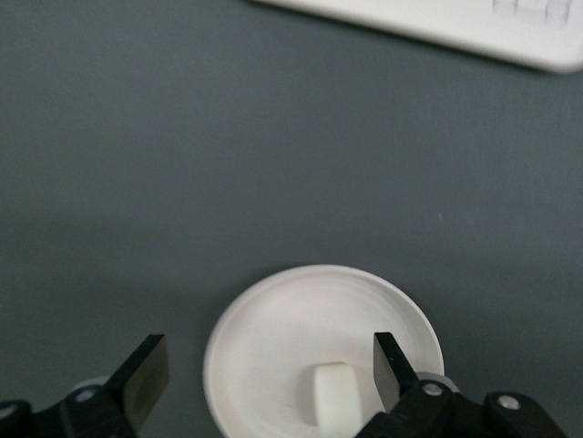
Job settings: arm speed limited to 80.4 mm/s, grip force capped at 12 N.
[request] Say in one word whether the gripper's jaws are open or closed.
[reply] Open
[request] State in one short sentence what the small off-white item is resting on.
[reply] It is resting on a round white plate.
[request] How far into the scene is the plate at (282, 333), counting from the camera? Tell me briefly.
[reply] Approximately 12.4 inches.
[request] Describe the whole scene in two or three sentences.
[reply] A round white dish with a small off-white piece on it sits on a dark grey surface, near two black gripper fingers at the bottom of the view. Part of a white object with rounded corners shows at the top right.
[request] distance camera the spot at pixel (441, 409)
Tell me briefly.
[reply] Around 3.8 inches.
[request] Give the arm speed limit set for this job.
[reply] 80.4 mm/s
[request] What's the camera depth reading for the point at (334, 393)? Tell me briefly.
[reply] Depth: 11.6 inches.
